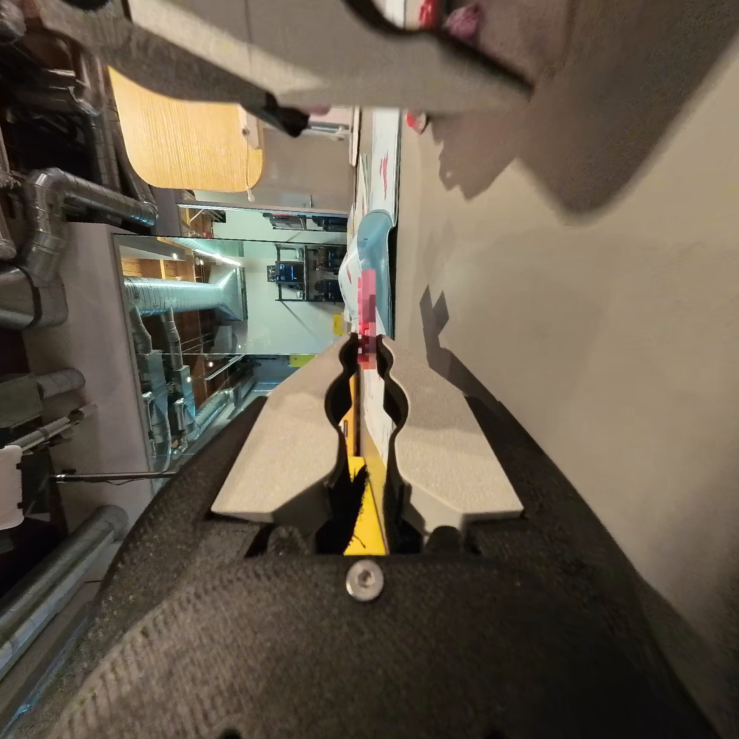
Prompt: How do the pink brick assembly at pixel (366, 304) and the grey table at pixel (580, 360) compare, which is closer to the camera?
Response: The grey table sits closer.

Prompt: How do point (551, 281) and point (15, 647) compare, which is closer to the camera?
Response: Point (551, 281) sits closer.

Prompt: How do point (439, 422) and point (387, 168) compare, which is closer to the camera?
Response: Point (439, 422) sits closer.

Prompt: How do point (317, 56) and point (395, 313) compare, which is closer to the camera?
Response: Point (317, 56) sits closer.

Prompt: What depth does the camera see point (320, 166) at? In millimetres, please.
Response: It's about 3909 millimetres away.

Prompt: How far is it from the pink brick assembly at pixel (366, 304) over to the grey table at pixel (580, 360)? In millimetres, please.
Response: About 87 millimetres.

Prompt: I'm wondering how far point (15, 647) is from point (395, 313). In millimetres, please.
Response: Somewhere around 3345 millimetres.

